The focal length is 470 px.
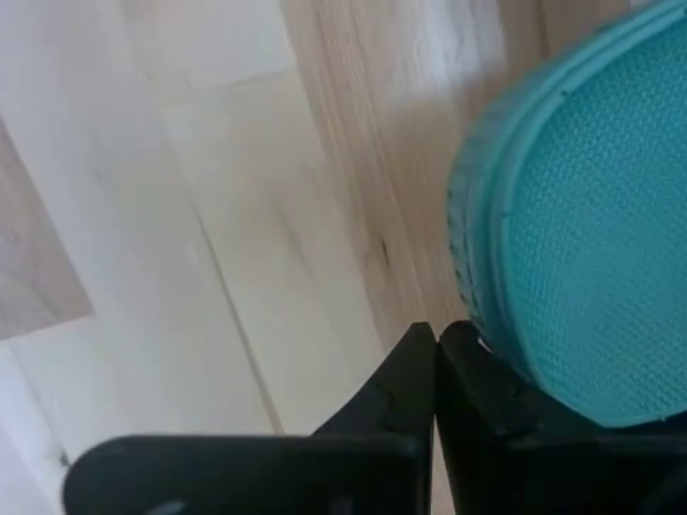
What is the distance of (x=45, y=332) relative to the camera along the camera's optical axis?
16.1 centimetres

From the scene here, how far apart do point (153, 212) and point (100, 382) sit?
0.207 ft

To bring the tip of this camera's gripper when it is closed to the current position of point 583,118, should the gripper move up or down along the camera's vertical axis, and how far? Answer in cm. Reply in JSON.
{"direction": "up", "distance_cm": 5.1}

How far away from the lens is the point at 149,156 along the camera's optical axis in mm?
147

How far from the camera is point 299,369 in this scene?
0.545 ft

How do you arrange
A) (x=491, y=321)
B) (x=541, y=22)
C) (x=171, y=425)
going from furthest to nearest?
(x=171, y=425)
(x=541, y=22)
(x=491, y=321)

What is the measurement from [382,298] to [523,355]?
65 mm

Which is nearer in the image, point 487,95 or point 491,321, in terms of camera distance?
point 491,321

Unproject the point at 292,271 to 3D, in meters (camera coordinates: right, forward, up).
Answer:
(-0.016, 0.157, -0.004)

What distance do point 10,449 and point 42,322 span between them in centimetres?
5.0

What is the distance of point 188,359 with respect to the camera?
16.4 centimetres

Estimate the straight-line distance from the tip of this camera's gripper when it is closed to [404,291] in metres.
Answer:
0.052

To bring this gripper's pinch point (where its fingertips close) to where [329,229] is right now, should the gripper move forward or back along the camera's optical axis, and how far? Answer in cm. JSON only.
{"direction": "forward", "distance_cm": 4.6}

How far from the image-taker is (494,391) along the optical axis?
69 mm

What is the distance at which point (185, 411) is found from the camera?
0.169m

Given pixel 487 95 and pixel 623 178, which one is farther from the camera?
pixel 487 95

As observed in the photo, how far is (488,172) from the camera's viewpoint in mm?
96

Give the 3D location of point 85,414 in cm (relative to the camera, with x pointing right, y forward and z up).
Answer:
(-8.9, 16.9, -5.4)

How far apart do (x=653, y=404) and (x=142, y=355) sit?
156 mm

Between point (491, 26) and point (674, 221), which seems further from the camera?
point (491, 26)

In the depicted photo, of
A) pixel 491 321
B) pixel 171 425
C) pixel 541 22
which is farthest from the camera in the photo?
pixel 171 425

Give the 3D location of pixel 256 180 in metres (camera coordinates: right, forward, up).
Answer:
(-0.027, 0.149, 0.024)

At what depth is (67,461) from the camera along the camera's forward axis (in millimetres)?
173

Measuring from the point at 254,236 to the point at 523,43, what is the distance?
10.4 cm

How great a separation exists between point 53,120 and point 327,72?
8.1 cm

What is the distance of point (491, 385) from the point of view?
71 mm

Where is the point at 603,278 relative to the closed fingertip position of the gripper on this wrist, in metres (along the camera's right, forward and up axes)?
(0.044, 0.002, 0.014)
